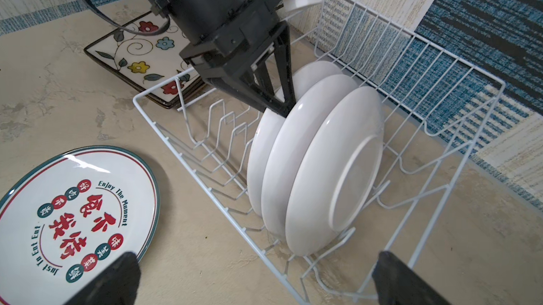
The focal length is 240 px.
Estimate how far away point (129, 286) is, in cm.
9.0
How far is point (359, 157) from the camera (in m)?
0.254
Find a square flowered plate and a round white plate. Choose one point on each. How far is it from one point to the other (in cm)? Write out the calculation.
Square flowered plate: pixel (144, 59), depth ≈ 46.4 cm
Round white plate: pixel (338, 168), depth ≈ 23.6 cm
Gap in the image plane ≈ 33.6 cm
Depth gap = 46.4 - 23.6 = 22.8 cm
Distance = sqrt(gap in the image plane^2 + depth gap^2) = sqrt(33.6^2 + 22.8^2) = 40.6 cm
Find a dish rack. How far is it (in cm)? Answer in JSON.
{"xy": [439, 94], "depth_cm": 46.1}
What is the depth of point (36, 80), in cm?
45.7
